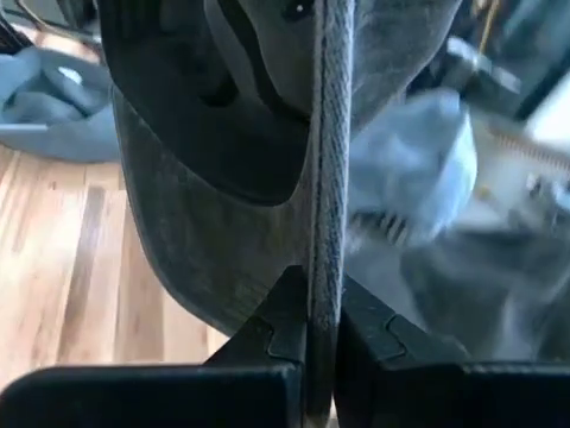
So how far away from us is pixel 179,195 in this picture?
6.2 in from the camera.
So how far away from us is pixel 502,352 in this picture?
9.3 in from the camera.
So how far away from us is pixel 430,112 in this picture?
15.4 in from the camera.
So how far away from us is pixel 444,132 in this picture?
15.2 in from the camera.
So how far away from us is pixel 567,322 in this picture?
9.4 in from the camera.
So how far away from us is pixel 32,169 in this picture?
17.9 in from the camera.
